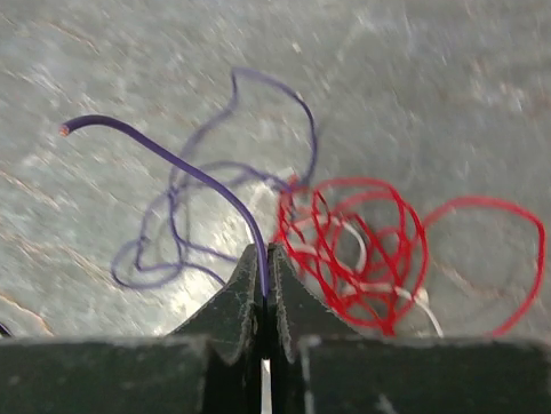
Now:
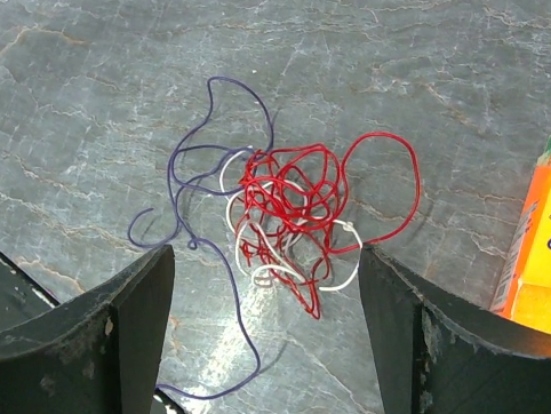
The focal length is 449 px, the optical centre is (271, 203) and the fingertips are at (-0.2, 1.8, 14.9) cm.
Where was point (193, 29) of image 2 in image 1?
out of view
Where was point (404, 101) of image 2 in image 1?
[516, 121]
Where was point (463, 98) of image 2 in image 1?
out of view
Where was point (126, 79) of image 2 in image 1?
[108, 35]
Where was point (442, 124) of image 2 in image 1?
out of view
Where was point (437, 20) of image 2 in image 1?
out of view
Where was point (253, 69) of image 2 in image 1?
[294, 43]
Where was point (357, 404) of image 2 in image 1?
out of view
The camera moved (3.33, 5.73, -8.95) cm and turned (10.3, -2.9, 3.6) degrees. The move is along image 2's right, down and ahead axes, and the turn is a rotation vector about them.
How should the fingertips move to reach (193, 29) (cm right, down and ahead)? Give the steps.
Same point in image 1: out of view, so can't triangulate
Depth by eye ≈ 35.4 cm
Right of the camera = (x - centre x) · depth / focal length = (193 - 271) · 35.4 / 449 = -6.1 cm
Down from the camera = (y - centre y) · depth / focal length = (29 - 203) · 35.4 / 449 = -13.7 cm
From the fingertips = (right, down, depth) - fingertips = (-6.1, -13.7, 35.4) - (-0.2, 1.8, 14.9) = (-5.9, -15.5, 20.5) cm
Between the fingers? no
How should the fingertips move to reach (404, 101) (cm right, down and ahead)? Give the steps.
Same point in image 1: (516, 121)
Lens distortion: small
Without the rotation = (516, 121) rotated by (-10.3, 2.9, -3.6) degrees = (538, 185)
Disparity in x = 538 - 404 = 134 px
Pixels from centre = 538 - 271 = 267 px
Depth = (focal length · move right - pixels from centre · move ahead) / disparity = (449 · 3.33 - 267 · (-8.95)) / 134 = (1495.17 - (-2389.65)) / 134 = 3884.82 / 134 = 29.0 cm
Right of the camera = (x - centre x) · depth / focal length = (404 - 271) · 29.0 / 449 = 8.6 cm
Down from the camera = (y - centre y) · depth / focal length = (101 - 203) · 29.0 / 449 = -6.6 cm
From the fingertips = (right, down, depth) - fingertips = (8.6, -6.6, 29.0) - (-0.2, 1.8, 14.9) = (8.8, -8.4, 14.1) cm
Between the fingers? no
